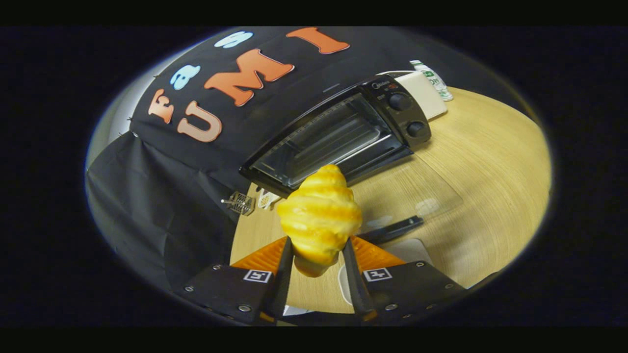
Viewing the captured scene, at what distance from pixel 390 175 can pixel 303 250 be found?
26.2 cm

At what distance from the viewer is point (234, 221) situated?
1161 millimetres

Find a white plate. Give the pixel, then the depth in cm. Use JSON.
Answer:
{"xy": [343, 287], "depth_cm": 22.0}

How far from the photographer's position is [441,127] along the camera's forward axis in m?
0.28

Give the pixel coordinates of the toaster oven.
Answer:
(338, 137)

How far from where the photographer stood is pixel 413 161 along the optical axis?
0.950 ft

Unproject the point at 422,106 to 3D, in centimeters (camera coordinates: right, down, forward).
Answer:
(24.6, -20.9, 27.9)

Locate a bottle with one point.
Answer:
(433,78)

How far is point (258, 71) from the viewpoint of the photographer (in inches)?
22.74

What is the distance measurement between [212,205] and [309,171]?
3.661 feet

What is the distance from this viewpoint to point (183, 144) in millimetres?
848

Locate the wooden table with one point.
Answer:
(490, 195)

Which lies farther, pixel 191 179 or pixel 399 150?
pixel 191 179

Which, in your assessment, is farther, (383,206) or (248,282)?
(383,206)

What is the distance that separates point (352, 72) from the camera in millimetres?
600

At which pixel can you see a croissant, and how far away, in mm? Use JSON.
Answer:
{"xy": [320, 220], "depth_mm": 122}

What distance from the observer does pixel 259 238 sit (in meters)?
0.50

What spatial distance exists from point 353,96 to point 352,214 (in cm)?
20.8

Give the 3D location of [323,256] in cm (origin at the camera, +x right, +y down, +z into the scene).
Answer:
(0.4, 6.8, 11.7)

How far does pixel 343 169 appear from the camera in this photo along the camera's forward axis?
0.35 meters

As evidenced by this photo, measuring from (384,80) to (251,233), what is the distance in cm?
67.5

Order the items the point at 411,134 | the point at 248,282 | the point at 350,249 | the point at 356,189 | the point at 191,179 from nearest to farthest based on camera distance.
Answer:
the point at 248,282 → the point at 350,249 → the point at 411,134 → the point at 356,189 → the point at 191,179
